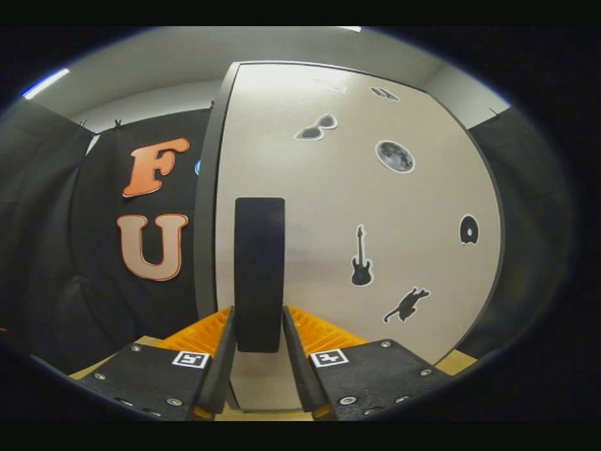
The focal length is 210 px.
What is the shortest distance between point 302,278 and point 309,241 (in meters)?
0.035

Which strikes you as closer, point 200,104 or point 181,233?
point 181,233

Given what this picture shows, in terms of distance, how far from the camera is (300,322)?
0.119 meters

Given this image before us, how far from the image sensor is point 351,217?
179 mm

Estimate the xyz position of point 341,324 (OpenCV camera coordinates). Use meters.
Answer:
(0.041, 0.099, 0.164)

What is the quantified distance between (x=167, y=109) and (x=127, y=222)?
1.133 metres

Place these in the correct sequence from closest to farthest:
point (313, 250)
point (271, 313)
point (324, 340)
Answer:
1. point (324, 340)
2. point (271, 313)
3. point (313, 250)

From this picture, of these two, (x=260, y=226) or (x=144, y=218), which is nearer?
(x=260, y=226)

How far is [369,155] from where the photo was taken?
0.639ft

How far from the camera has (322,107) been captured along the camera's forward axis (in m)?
0.207

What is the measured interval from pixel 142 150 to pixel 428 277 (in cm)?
98.5

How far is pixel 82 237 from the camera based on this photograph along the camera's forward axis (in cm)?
47.5

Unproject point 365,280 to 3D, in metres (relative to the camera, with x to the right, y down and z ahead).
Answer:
(0.060, 0.054, 0.171)

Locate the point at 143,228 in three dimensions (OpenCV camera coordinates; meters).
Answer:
(-0.574, 0.011, 0.596)

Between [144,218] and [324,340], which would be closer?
[324,340]

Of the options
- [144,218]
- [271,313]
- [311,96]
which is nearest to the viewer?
[271,313]

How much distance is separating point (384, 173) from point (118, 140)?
3.515ft

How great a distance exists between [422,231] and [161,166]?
841mm

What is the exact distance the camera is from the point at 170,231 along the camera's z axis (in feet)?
2.052

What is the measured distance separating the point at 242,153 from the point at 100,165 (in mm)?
916

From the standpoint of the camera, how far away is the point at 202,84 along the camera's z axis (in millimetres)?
1207

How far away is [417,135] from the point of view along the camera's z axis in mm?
215

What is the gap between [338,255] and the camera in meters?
0.172
